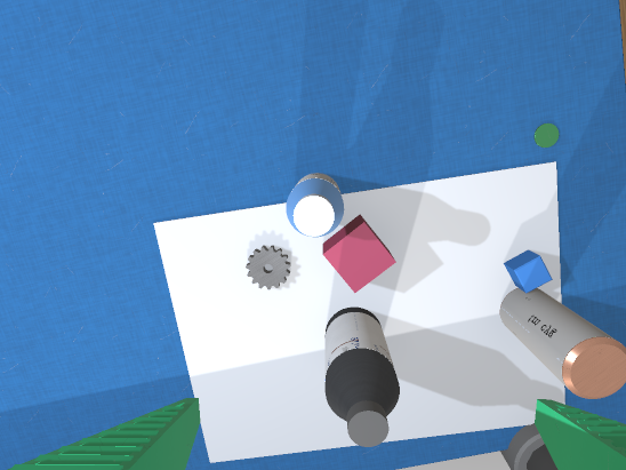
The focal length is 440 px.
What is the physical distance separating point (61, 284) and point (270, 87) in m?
0.31

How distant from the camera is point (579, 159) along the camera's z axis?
437 mm

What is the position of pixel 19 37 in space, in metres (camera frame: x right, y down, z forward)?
(-0.284, -0.192, 0.429)

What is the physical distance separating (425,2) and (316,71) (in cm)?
11.8

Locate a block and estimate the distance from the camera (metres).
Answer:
[358, 254], 0.410 metres

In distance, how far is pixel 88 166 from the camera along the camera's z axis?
452 mm

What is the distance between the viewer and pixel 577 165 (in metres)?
0.44

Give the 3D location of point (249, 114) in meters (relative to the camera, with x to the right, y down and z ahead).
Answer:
(-0.063, -0.119, 0.438)

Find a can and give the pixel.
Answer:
[567,343]

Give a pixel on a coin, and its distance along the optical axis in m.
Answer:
[546, 135], 0.432 m

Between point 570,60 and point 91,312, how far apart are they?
55.5 cm

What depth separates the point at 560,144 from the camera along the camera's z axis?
1.427 feet

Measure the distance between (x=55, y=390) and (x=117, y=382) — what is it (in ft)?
0.24

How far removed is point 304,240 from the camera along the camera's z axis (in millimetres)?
459

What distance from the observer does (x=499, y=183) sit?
0.44 meters

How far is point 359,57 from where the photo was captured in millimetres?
424

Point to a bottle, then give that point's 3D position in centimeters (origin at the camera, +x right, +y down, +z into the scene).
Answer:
[315, 207], at (0.2, -2.0, 31.8)

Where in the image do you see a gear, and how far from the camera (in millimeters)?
(264, 273), 456 millimeters

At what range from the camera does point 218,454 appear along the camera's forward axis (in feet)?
1.68
